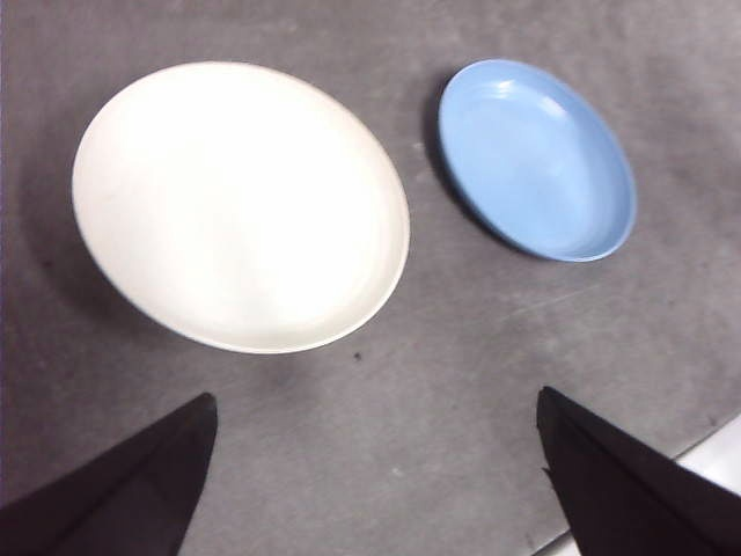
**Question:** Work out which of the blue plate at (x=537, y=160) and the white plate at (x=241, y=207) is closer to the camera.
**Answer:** The white plate.

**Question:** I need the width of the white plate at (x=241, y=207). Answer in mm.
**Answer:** 201 mm.

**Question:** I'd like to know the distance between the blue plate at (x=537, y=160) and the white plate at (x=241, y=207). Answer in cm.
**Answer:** 27.6 cm.

